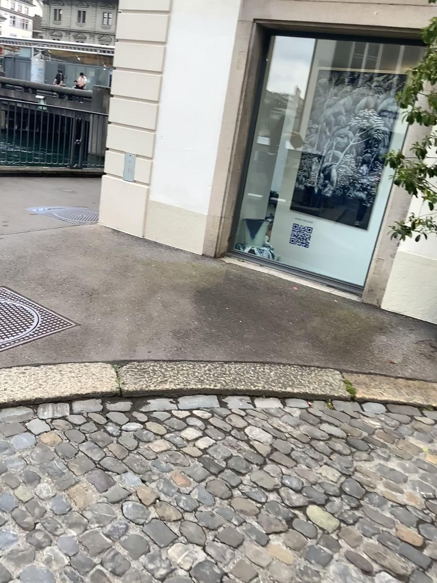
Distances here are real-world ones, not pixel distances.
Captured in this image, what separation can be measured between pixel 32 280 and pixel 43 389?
1.48 meters

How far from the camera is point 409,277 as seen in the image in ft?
13.2

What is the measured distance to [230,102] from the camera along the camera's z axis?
4535 millimetres

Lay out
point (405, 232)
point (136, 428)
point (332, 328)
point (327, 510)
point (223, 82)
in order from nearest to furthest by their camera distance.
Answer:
point (327, 510) → point (136, 428) → point (405, 232) → point (332, 328) → point (223, 82)

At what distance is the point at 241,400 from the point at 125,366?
689mm

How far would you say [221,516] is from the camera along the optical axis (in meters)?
1.82

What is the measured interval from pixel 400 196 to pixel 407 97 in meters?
0.76

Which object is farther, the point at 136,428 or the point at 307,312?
the point at 307,312

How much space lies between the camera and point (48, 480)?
1.89 meters

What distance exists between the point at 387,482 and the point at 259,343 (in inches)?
51.7

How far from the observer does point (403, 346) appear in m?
3.53

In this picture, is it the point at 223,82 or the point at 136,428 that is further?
the point at 223,82

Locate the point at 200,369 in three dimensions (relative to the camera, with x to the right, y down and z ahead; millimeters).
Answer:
(-104, 501, 2895)

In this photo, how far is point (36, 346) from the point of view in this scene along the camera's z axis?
283cm

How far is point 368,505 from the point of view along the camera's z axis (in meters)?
1.99

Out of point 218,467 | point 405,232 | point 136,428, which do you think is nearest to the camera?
point 218,467

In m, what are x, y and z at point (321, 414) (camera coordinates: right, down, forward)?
(0.56, 0.70, 2.61)

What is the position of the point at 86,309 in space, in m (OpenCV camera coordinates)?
(-0.92, 0.17, 3.38)

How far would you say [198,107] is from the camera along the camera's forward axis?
4719 millimetres

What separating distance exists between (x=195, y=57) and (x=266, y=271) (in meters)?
2.17

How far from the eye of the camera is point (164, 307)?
361 cm

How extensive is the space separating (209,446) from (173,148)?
11.5ft
